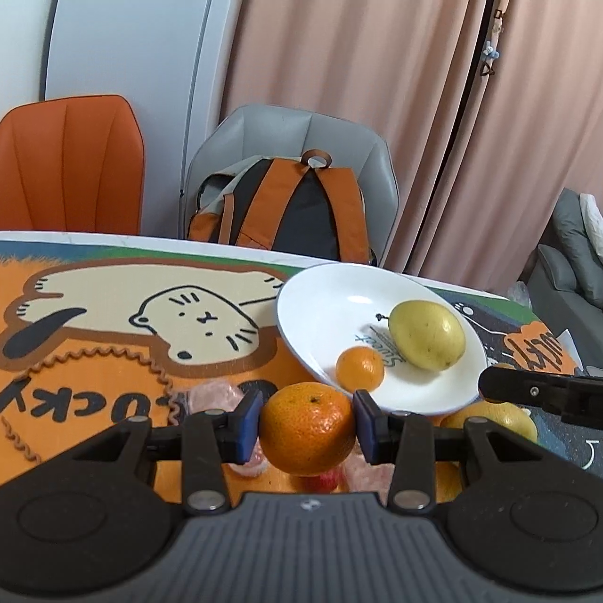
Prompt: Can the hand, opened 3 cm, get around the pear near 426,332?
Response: Nope.

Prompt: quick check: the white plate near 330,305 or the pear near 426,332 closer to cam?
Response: The pear is closer to the camera.

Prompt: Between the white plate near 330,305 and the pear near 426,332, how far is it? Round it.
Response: Estimated: 11 cm.

